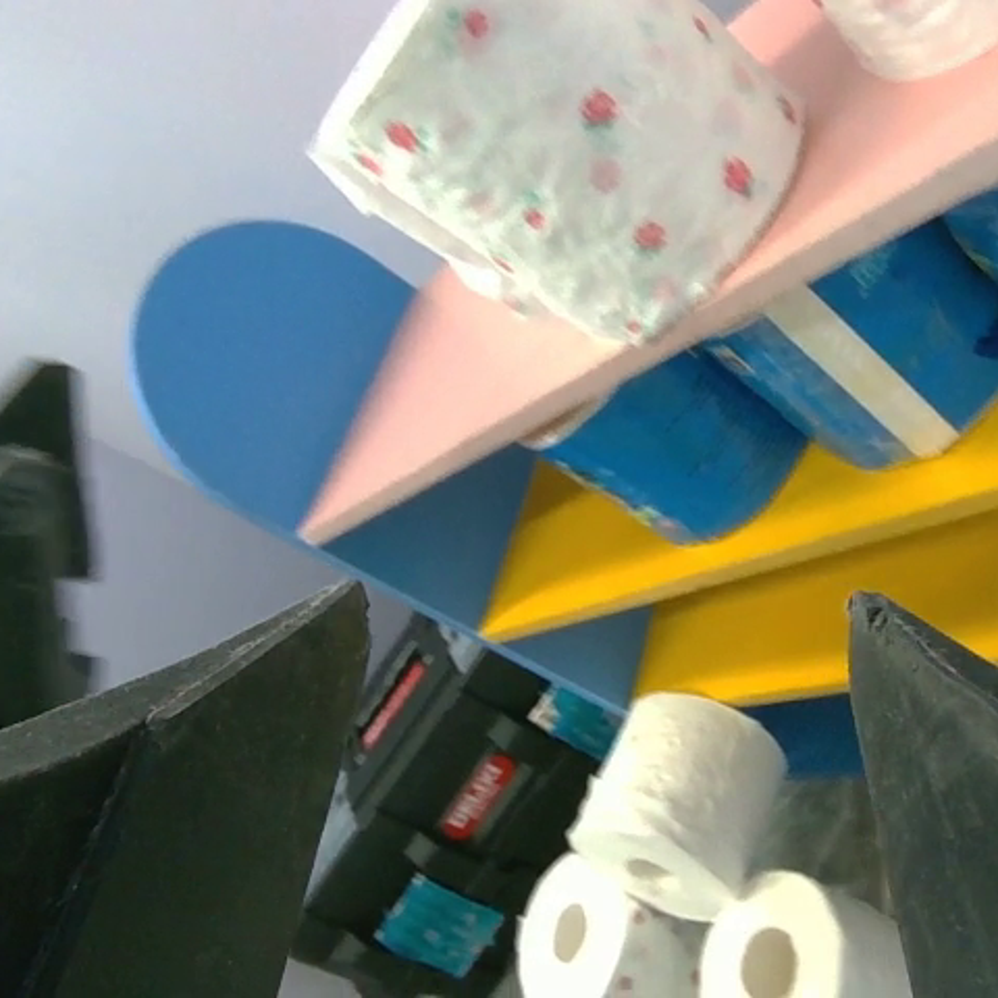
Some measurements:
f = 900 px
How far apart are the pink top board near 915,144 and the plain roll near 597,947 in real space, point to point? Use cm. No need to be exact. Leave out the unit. 53
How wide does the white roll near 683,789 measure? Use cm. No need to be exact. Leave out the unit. 11
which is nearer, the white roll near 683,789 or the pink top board pink top board
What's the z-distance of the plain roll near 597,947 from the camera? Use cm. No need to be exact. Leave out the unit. 59
